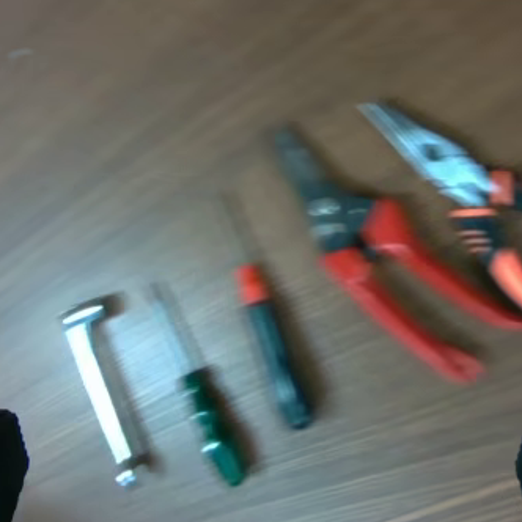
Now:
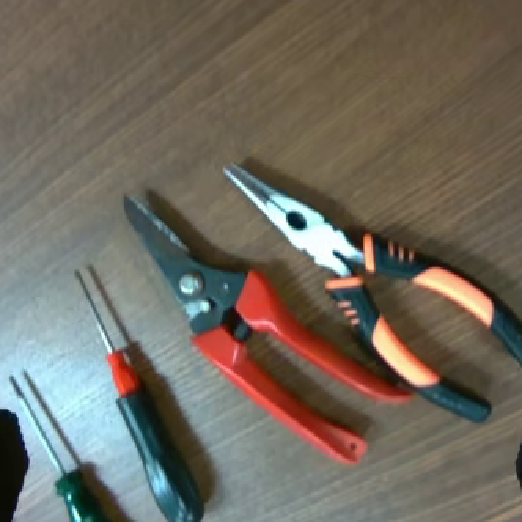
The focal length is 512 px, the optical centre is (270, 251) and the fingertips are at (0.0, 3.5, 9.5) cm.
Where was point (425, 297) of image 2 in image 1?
out of view
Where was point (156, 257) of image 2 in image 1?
[291, 183]
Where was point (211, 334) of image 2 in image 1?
[338, 254]
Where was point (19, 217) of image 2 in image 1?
[169, 145]
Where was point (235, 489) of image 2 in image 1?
[345, 401]
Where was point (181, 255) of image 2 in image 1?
[318, 181]
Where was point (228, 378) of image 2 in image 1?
[350, 296]
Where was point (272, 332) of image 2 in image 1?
[398, 255]
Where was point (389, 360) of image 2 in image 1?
[512, 287]
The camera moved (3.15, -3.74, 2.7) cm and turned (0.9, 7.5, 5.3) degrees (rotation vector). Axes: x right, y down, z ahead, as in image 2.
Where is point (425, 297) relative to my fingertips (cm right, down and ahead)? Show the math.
In image 1: out of view, so can't triangulate
Depth by eye ≈ 24.1 cm
Right of the camera = (x - centre x) * depth / focal length = (425 - 270) * 24.1 / 512 = 7.3 cm
Down from the camera = (y - centre y) * depth / focal length = (297 - 251) * 24.1 / 512 = 2.2 cm
From the fingertips = (right, down, depth) - fingertips = (7.3, 2.2, 24.1) - (0.0, 3.5, 9.5) = (7.3, -1.3, 14.6) cm
Is that point where the fingertips would close? no
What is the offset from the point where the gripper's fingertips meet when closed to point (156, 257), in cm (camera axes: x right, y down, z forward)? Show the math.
In image 1: (291, 183)
Lens distortion: small
Without the rotation = (291, 183) rotated by (-0.9, -7.5, -5.3) degrees = (218, 192)
Disparity in y = 192 - 257 = -65 px
Pixels from centre = 192 - 251 = -59 px
Depth = (focal length * move down - pixels from centre * move ahead) / disparity = (512 * (-3.74) - (-59) * 2.7) / (-65) = (-1914.88 - (-159.3)) / (-65) = -1755.58 / (-65) = 27.0 cm
Right of the camera = (x - centre x) * depth / focal length = (156 - 270) * 27.0 / 512 = -6.0 cm
Down from the camera = (y - centre y) * depth / focal length = (257 - 251) * 27.0 / 512 = 0.3 cm
From the fingertips = (right, down, depth) - fingertips = (-6.0, 0.3, 27.0) - (0.0, 3.5, 9.5) = (-6.0, -3.2, 17.5) cm
Is that point where the fingertips would close? no
